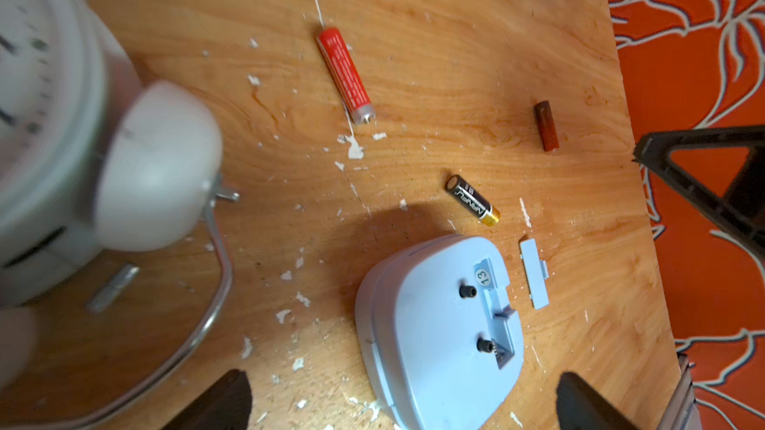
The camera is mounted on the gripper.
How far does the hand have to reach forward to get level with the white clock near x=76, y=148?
0.008 m

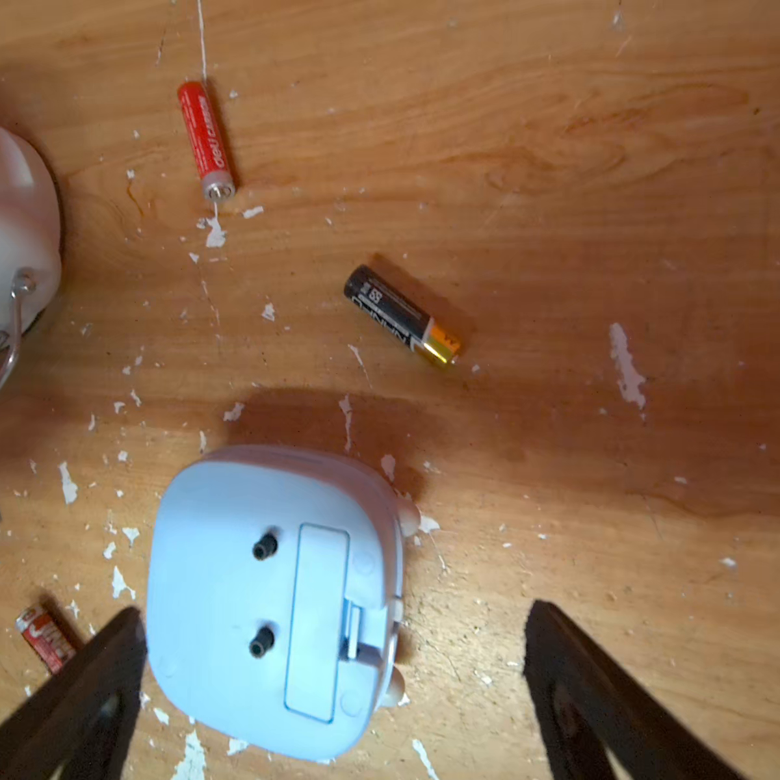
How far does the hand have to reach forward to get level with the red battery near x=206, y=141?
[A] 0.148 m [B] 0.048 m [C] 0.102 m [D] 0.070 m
A

